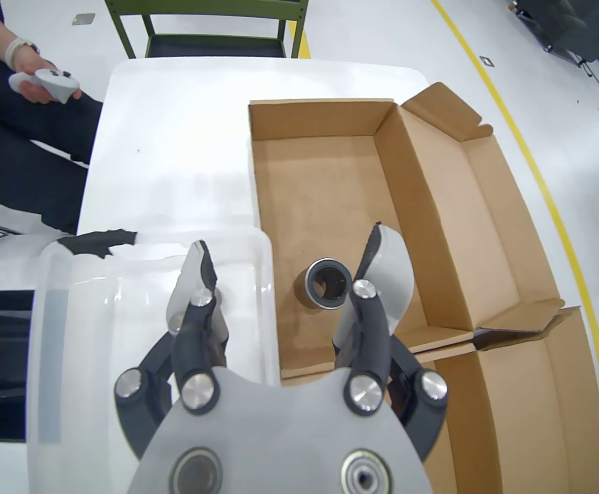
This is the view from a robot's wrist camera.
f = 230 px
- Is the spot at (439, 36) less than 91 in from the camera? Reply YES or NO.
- YES
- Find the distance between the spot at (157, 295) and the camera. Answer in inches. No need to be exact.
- 10 in
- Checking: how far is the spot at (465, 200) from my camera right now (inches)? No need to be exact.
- 12 in
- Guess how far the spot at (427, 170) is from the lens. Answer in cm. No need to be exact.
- 28 cm
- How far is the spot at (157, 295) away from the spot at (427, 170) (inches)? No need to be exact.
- 15 in
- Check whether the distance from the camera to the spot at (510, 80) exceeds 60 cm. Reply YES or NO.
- YES
